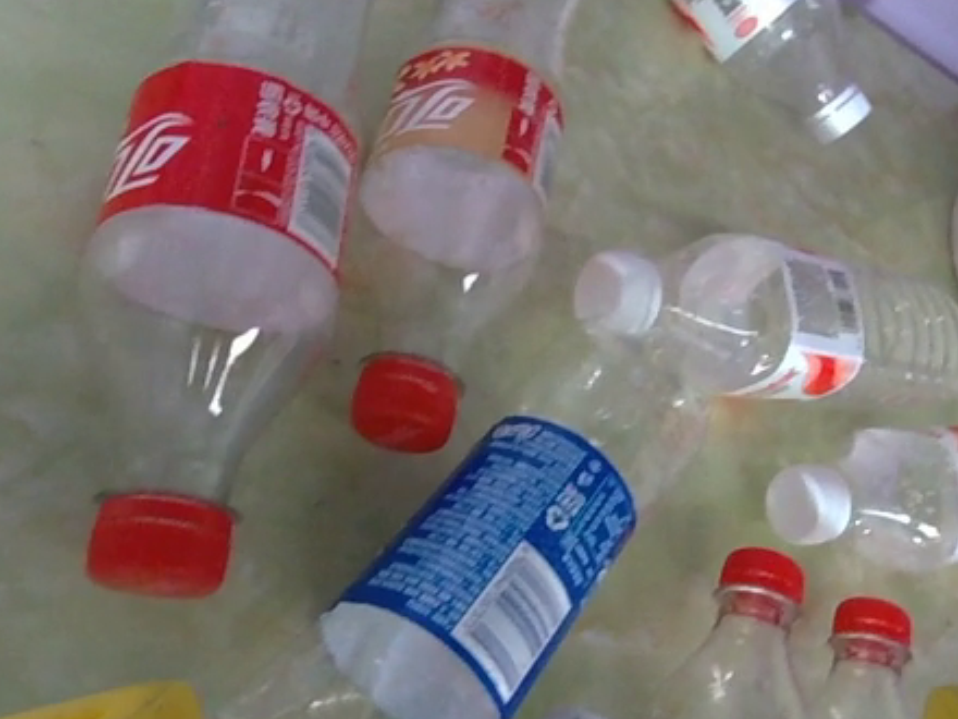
**Lateral shift needed to align the end effector with the blue-labelled bottle at x=484, y=582? Reply in plain English.**
The side-to-side move that centers the gripper on the blue-labelled bottle at x=484, y=582 is 1.9 centimetres left.

**How far ahead, along the approach direction, is the blue-labelled bottle at x=484, y=582 from the gripper fingers? Reply in plain English.**
Depth-wise, along the approach, the blue-labelled bottle at x=484, y=582 lies in front of the fingers by 9.3 centimetres.

